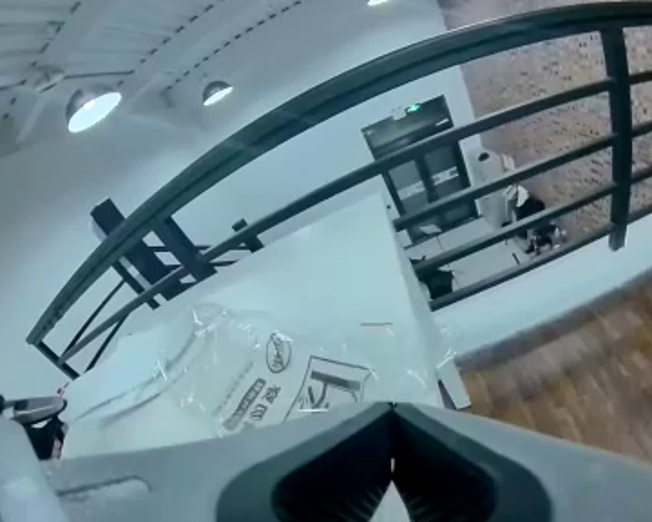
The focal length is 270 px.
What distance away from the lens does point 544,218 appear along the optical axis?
2.336 ft

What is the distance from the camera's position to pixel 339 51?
484.6cm

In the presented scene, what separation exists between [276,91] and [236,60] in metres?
1.04

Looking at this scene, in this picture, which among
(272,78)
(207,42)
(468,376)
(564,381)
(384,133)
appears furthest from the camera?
(384,133)

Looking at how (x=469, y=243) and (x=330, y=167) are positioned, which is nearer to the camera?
(x=469, y=243)

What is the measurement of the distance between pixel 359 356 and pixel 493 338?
0.95 m

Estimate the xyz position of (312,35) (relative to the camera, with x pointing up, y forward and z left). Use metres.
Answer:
(4.467, 4.677, 0.490)

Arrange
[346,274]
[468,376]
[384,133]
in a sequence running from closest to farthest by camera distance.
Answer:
[346,274], [468,376], [384,133]

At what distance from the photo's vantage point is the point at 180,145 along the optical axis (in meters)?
5.05

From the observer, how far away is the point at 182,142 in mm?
5127

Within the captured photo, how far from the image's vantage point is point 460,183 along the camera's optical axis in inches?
258.55

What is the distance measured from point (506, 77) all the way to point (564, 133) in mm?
1535

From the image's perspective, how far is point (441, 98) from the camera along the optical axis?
5.42 meters

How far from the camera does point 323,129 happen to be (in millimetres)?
5704

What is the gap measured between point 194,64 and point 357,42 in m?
3.27

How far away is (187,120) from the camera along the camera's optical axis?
5453mm

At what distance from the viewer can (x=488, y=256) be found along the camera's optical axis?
403.9 cm

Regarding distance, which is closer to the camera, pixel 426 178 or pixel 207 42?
pixel 207 42

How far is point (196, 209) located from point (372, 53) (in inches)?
191.09

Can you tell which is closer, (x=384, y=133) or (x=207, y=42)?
(x=207, y=42)

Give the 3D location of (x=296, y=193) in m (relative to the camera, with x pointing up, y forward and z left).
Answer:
(1.562, 6.359, 0.715)

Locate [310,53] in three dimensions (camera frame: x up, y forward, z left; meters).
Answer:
(4.154, 4.872, 0.496)

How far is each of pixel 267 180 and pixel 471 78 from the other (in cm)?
497.9
